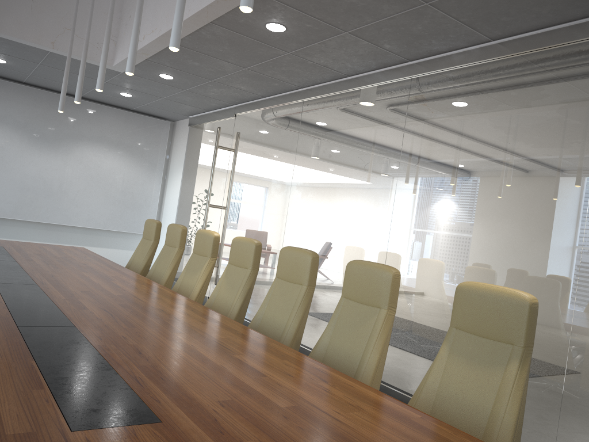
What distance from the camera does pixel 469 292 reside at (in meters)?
2.61

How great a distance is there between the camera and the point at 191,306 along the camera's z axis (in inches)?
141

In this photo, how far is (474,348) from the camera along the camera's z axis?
2537 millimetres

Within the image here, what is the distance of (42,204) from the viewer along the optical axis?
382 inches

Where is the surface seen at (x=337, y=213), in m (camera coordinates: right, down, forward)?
(0.53, -0.09, 6.22)

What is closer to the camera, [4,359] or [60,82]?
[4,359]

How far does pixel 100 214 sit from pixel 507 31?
8376 mm

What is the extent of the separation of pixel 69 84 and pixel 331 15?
6177 mm

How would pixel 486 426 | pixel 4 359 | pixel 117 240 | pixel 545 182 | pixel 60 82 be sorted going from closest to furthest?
1. pixel 4 359
2. pixel 486 426
3. pixel 545 182
4. pixel 60 82
5. pixel 117 240

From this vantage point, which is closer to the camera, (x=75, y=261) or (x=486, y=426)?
(x=486, y=426)

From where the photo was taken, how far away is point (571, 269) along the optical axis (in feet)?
12.8

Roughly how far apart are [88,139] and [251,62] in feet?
17.0

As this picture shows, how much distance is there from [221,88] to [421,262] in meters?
4.33

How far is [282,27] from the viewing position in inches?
198

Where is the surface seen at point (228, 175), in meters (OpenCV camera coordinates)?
(-1.12, -0.78, 8.71)

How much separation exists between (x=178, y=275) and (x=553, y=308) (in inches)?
289

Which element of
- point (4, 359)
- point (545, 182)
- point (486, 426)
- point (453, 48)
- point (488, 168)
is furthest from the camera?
point (453, 48)

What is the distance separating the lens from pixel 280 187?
7.34 meters

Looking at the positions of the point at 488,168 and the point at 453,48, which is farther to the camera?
the point at 453,48

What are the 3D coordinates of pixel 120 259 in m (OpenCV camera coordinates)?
(-3.69, 0.82, 10.81)

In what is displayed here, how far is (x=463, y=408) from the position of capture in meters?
2.44

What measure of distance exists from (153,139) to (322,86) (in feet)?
17.3

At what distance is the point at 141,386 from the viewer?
6.04ft
